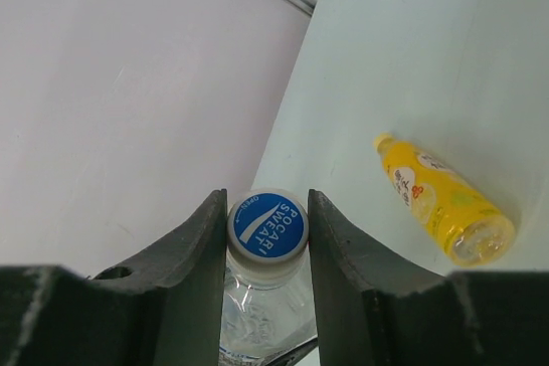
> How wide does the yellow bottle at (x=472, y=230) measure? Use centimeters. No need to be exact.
6 cm.
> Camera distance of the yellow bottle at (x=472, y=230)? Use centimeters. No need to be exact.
37 cm.
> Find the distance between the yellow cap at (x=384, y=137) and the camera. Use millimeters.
552 mm.
